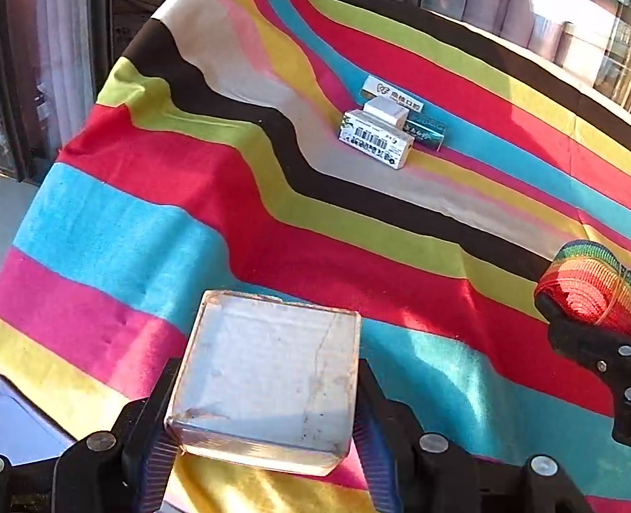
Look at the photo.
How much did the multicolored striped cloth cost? I can't tell what the cloth cost from the photo.
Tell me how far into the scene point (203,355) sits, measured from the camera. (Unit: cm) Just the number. 9.1
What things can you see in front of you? I can see a striped cloth, a clear-sided whitish box, a few small boxes, a rolled-up rainbow-colored strap or fabric, and black gripper parts.
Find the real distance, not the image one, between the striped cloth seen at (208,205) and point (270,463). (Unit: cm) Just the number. 16.0
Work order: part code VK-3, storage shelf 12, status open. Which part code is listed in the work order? VK-3
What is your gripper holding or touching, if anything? A whitish, clear-sided box
